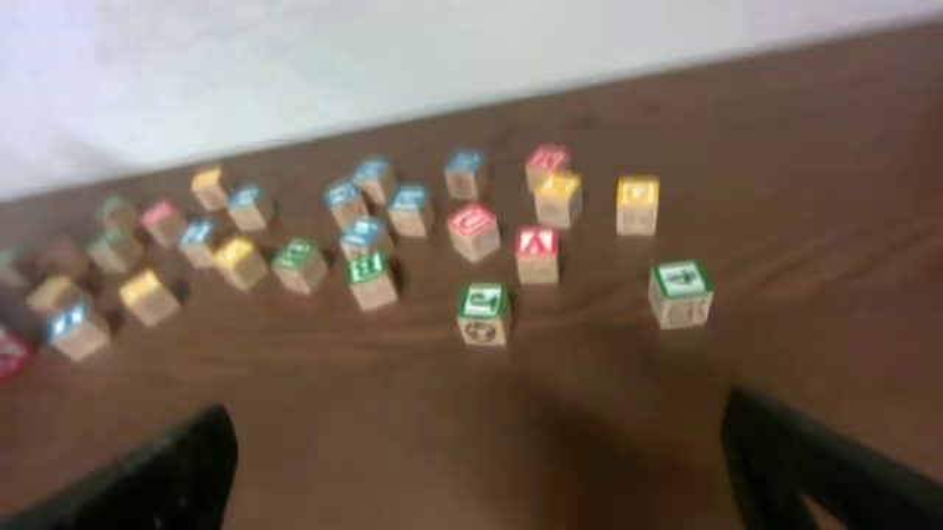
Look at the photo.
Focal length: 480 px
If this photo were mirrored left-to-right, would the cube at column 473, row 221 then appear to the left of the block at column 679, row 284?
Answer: no
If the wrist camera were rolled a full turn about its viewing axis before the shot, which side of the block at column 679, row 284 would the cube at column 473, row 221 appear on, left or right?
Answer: left
